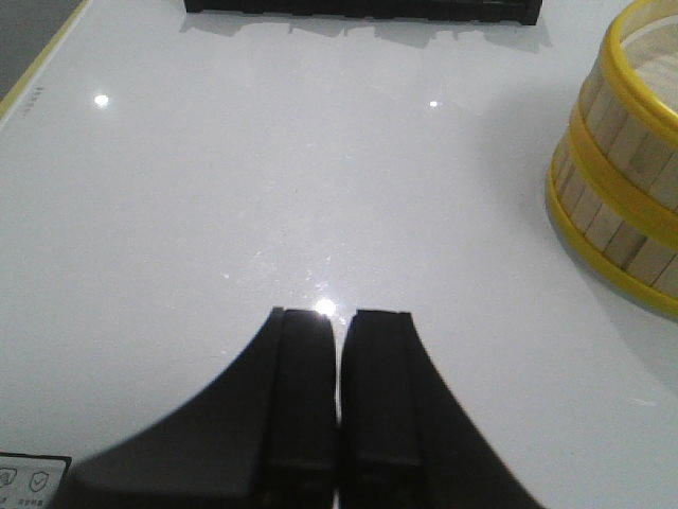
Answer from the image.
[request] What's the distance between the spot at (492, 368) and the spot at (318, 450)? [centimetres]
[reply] about 27.6 cm
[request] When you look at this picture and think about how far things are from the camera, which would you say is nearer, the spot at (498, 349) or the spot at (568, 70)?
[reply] the spot at (498, 349)
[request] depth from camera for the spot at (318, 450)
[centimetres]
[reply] about 7.3 cm
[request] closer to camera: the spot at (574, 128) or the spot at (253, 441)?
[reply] the spot at (253, 441)
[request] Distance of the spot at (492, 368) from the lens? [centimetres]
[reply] about 32.6 cm
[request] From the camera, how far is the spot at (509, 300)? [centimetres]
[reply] about 35.8 cm
